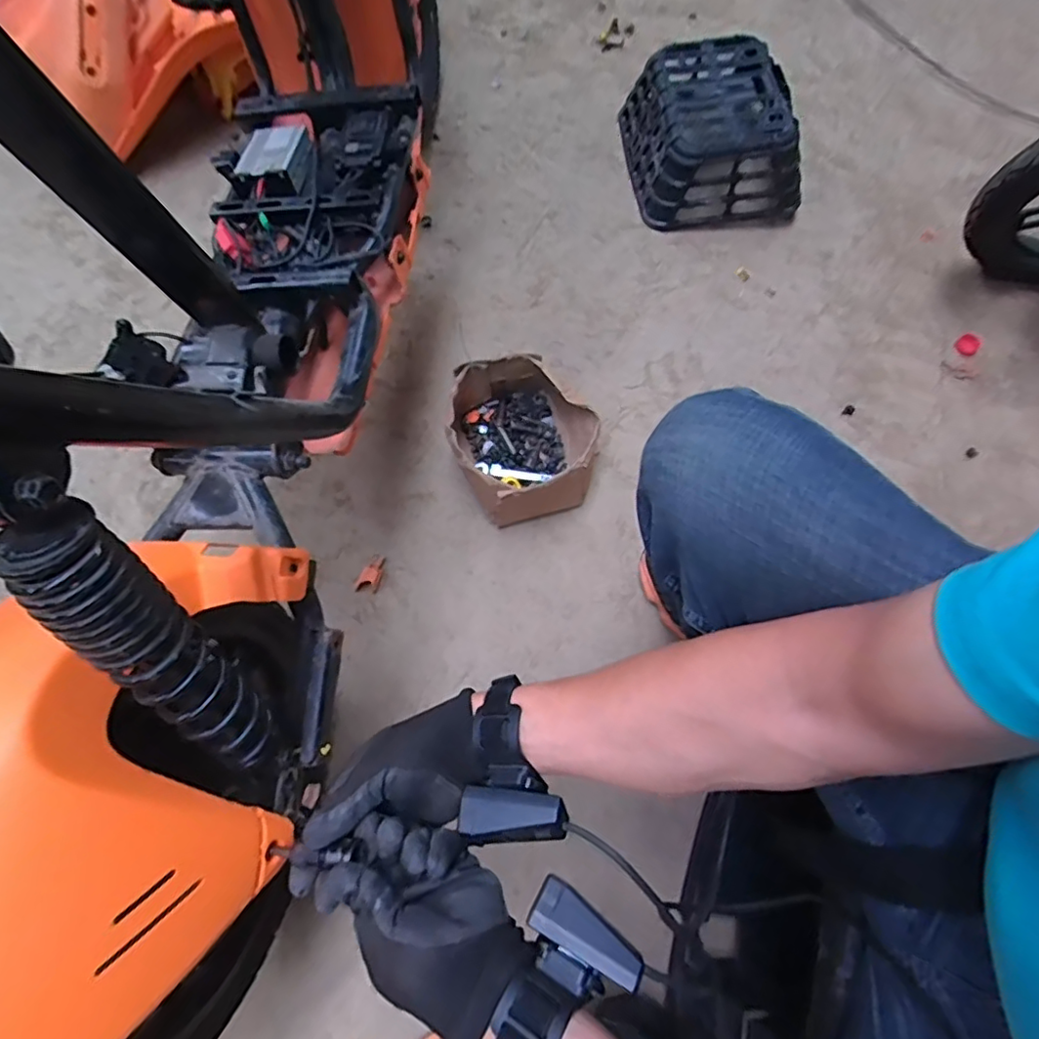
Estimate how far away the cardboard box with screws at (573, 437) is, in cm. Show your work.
Edges: (522, 353), (522, 522)
Real span: about 22.5 cm
Span in pixels = 522 - 353 = 169 px
Focal length: about 580 px
Depth = focal length * real span / span in pixels = 580 * 22.5 / 169 = 77.2 cm
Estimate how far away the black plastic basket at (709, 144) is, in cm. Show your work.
Edges: (709, 38), (709, 228)
Real span: about 32.3 cm
Span in pixels = 228 - 38 = 190 px
Depth = focal length * real span / span in pixels = 580 * 32.3 / 190 = 98.6 cm
